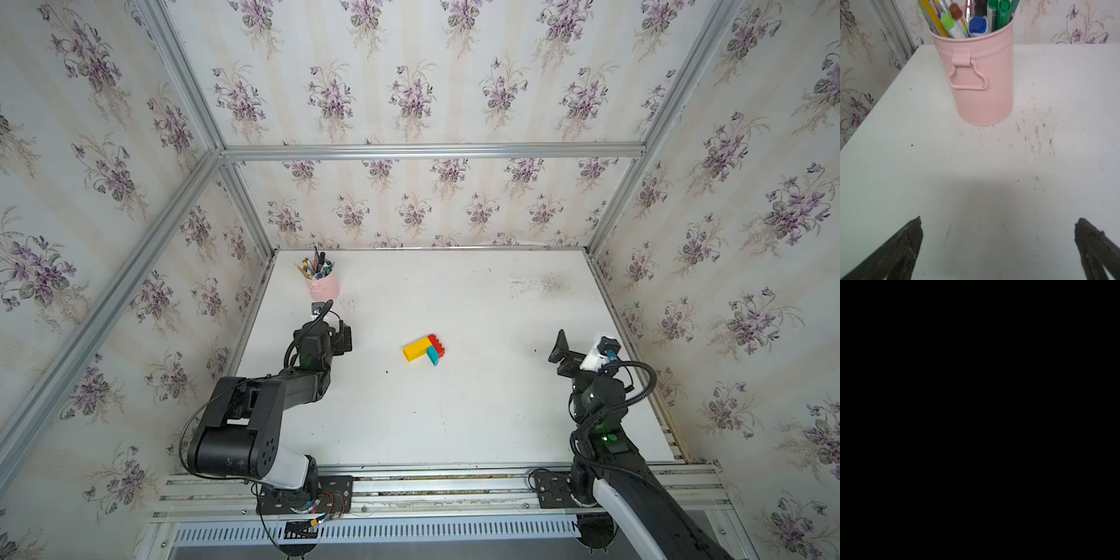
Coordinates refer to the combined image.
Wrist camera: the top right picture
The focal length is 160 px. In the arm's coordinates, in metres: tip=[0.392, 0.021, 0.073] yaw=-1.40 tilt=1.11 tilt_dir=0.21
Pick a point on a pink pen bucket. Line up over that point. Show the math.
Pink pen bucket: pixel (995, 84)
Going straight down, the gripper lands at: (1004, 240)
Error right in the image ~ -0.004 m
Error up in the image ~ 0.144 m
Image right, in the arm's axes = (cos(yaw), sin(yaw)) = (cos(-1.40), sin(-1.40)) = (0.170, -0.985)
Image up, in the arm's axes = (-sin(yaw), cos(yaw)) = (0.985, 0.170)
Move = error right * image right + error up * image up = -0.004 * (0.170, -0.985) + 0.144 * (0.985, 0.170) = (0.141, 0.028) m
Target = tip + move = (0.392, 0.021) + (0.141, 0.028) = (0.533, 0.049) m
Distance to move = sqrt(0.141**2 + 0.028**2) = 0.144 m
Lined up before moving (within 0.02 m)? 0.144 >= 0.02, so no
